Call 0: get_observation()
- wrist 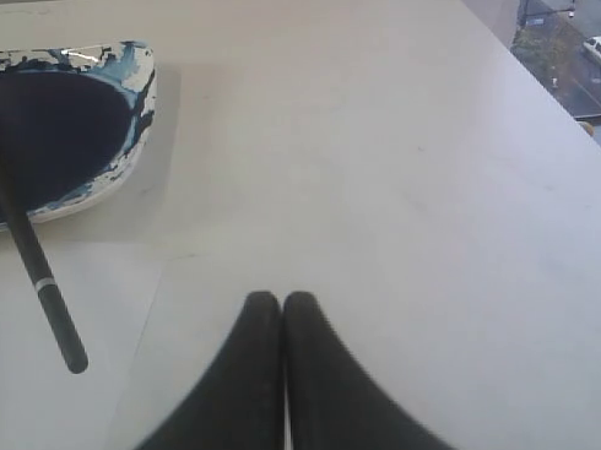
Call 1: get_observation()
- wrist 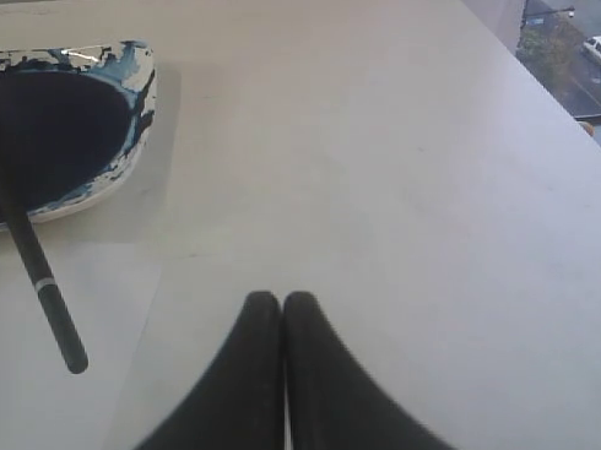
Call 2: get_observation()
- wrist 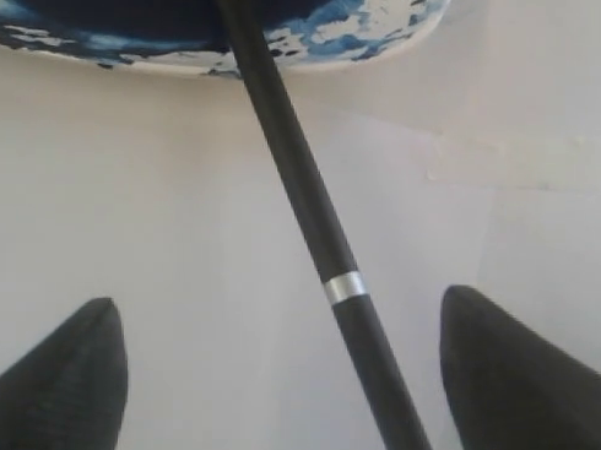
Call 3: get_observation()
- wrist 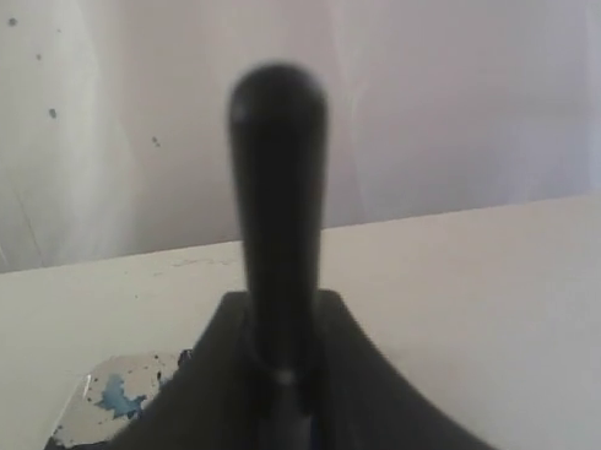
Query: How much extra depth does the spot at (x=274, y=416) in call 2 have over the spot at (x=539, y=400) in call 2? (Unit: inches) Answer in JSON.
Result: {"answer_in": 3.6}
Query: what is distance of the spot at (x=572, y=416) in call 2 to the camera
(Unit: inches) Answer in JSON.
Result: {"answer_in": 3.0}
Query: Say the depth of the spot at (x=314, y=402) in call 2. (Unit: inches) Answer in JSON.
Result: {"answer_in": 6.9}
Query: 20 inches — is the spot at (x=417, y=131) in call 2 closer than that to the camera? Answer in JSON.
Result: {"answer": true}
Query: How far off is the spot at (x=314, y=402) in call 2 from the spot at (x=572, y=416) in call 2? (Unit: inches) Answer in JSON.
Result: {"answer_in": 4.2}
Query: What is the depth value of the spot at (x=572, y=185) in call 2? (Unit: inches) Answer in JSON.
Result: {"answer_in": 7.9}
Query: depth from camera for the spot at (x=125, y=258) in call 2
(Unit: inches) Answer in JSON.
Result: {"answer_in": 7.5}
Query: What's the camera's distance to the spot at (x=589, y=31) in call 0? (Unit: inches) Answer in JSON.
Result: {"answer_in": 88.4}
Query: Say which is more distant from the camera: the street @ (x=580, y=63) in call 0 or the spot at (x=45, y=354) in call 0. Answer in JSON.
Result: {"answer": "street @ (x=580, y=63) in call 0"}
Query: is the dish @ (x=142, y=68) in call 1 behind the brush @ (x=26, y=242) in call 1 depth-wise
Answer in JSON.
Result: {"answer": true}
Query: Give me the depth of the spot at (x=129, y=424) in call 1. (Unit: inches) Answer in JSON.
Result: {"answer_in": 10.8}
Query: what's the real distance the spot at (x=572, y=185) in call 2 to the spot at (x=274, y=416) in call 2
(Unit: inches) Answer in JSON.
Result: {"answer_in": 4.7}
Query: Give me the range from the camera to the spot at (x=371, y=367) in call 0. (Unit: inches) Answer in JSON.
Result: {"answer_in": 11.7}
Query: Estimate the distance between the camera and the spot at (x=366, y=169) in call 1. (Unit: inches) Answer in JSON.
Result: {"answer_in": 16.3}
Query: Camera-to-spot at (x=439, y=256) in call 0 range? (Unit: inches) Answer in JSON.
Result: {"answer_in": 13.8}
